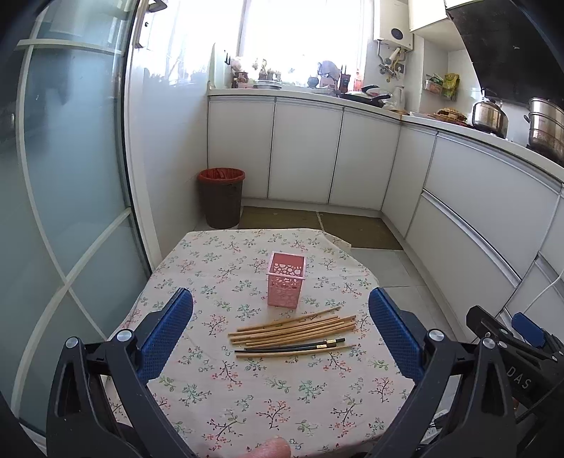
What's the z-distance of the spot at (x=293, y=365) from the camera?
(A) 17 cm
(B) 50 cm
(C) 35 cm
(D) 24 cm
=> (C)
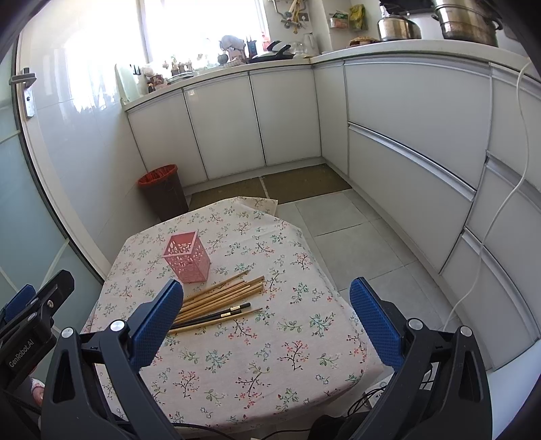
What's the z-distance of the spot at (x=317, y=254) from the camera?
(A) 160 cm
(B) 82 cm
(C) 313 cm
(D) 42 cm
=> (B)
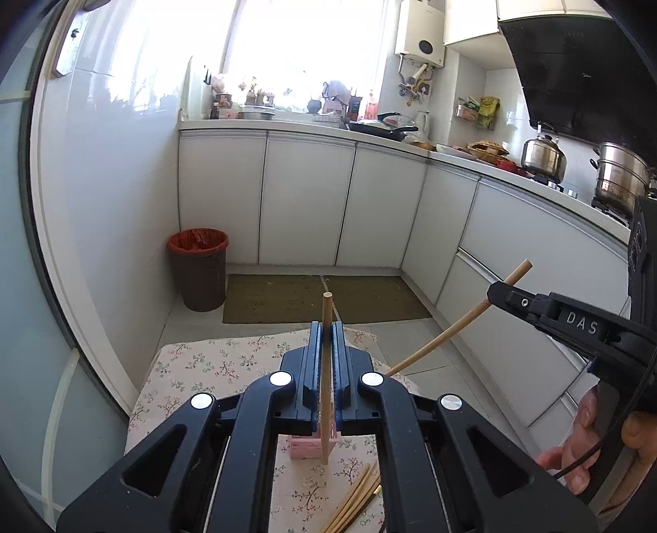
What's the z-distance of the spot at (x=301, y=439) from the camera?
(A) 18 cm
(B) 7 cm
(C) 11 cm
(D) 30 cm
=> (D)
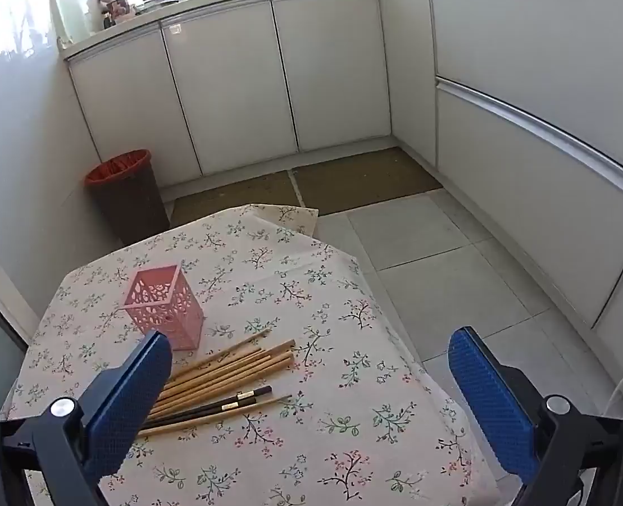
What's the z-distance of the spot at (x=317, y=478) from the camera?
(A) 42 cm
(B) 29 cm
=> (B)
